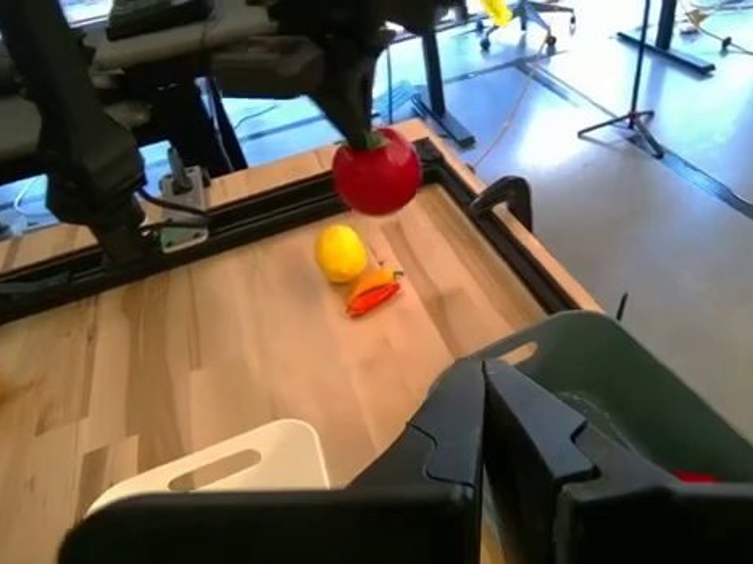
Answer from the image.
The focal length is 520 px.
So how far away from us is the red fruit at (376,174) in this picture?
1) 22 cm
2) 66 cm
3) 13 cm
4) 38 cm
4)

How wide is the red fruit at (376,174), so I know how far to open the claw?
1) 3 cm
2) 1 cm
3) 14 cm
4) 7 cm
4)

